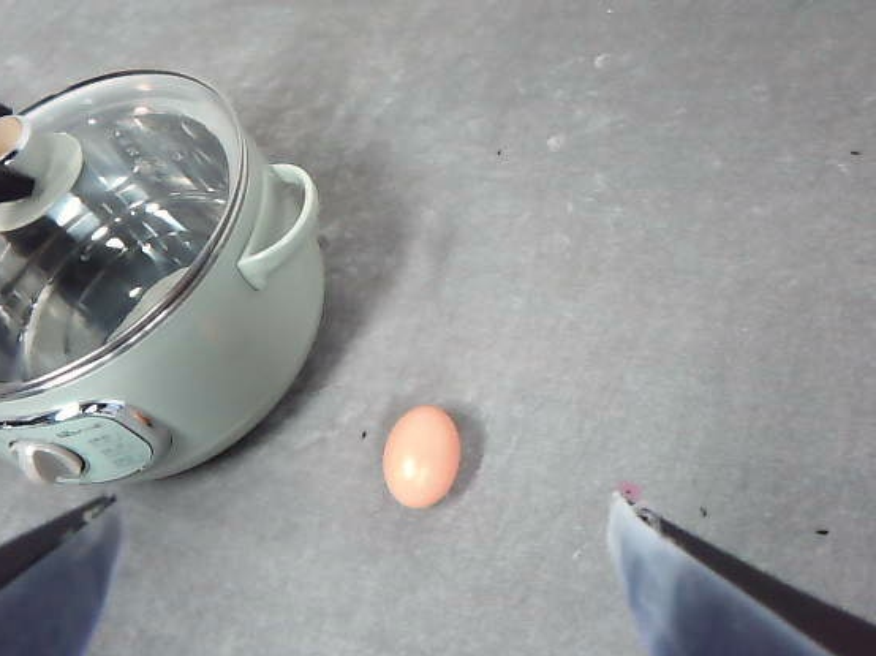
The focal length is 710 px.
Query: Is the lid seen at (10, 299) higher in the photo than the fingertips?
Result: yes
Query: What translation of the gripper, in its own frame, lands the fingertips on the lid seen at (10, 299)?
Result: 24.5 cm left, 5.1 cm down, 34.5 cm forward
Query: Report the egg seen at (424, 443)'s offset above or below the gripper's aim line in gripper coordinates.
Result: 10.1 cm down
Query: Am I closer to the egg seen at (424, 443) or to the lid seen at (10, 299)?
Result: the egg
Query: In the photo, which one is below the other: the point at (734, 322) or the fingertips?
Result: the fingertips
